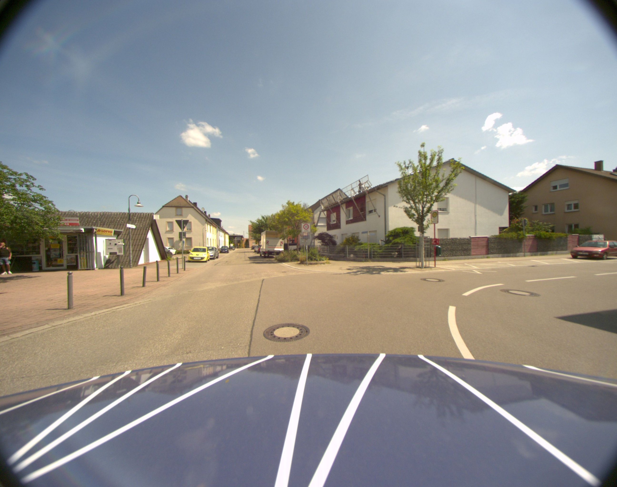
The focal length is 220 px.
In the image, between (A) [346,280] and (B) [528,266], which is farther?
(B) [528,266]

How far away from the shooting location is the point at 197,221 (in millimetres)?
41645

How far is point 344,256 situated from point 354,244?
5.93ft

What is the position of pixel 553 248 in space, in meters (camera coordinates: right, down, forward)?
(22.17, 0.20, 19.67)

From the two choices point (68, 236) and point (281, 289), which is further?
point (68, 236)

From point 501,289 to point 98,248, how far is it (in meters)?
21.1

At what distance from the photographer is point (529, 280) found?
358 inches

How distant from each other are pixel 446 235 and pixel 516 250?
5405 millimetres

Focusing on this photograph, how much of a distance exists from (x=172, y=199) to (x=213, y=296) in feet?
139

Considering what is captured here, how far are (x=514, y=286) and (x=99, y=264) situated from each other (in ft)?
71.2

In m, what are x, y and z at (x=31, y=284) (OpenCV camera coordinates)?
(-12.42, 1.72, 9.66)

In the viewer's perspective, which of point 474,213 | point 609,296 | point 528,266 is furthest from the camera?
point 474,213

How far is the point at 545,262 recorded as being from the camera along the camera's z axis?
1504 centimetres

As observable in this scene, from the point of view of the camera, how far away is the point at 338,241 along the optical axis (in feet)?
91.8

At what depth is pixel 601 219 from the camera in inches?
936

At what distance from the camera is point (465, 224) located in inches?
796

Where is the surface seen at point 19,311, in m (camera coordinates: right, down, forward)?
(-7.50, 1.70, 5.60)

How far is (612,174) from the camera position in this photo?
25.6 m

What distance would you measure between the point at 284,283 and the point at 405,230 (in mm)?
12149

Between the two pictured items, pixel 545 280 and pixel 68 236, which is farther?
pixel 68 236

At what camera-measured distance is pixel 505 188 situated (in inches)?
846

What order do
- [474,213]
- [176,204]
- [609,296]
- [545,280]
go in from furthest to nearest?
[176,204] > [474,213] > [545,280] > [609,296]

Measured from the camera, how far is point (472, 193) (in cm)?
2047
